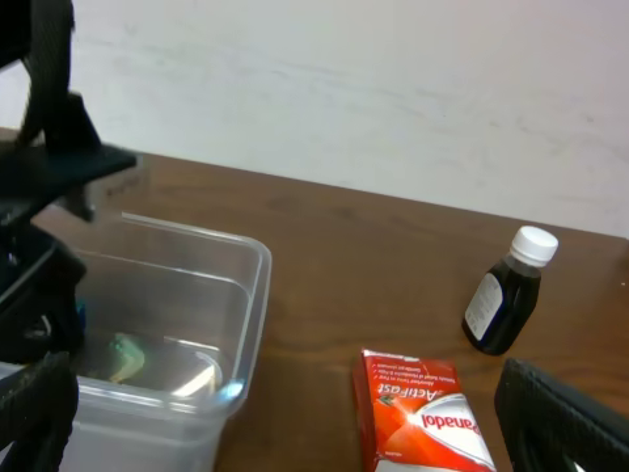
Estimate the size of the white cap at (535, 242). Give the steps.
Real size ≈ 2.9 cm
Opposite edges: (525, 262), (542, 229)
Apparent size = √((542 − 525)² + (262 − 229)²) = 37 px
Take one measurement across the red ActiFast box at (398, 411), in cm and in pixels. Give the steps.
Real size ≈ 6.9 cm
Opposite edges: (358, 411), (471, 411)
Apparent size = 471 − 358 = 113 px
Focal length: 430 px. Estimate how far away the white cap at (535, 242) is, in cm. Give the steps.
Depth = focal length × real size ÷ apparent size = 430 × 2.9 ÷ 37 = 33.7 cm
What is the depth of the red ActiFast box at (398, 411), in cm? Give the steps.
Depth = focal length × real size ÷ apparent size = 430 × 6.9 ÷ 113 = 26.3 cm
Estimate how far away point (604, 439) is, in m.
0.064
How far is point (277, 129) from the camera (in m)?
0.578
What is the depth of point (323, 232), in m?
0.499
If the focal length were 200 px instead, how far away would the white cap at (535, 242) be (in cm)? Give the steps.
Depth = focal length × real size ÷ apparent size = 200 × 2.9 ÷ 37 = 15.7 cm
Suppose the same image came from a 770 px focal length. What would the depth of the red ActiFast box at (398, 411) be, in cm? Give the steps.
Depth = focal length × real size ÷ apparent size = 770 × 6.9 ÷ 113 = 47.0 cm
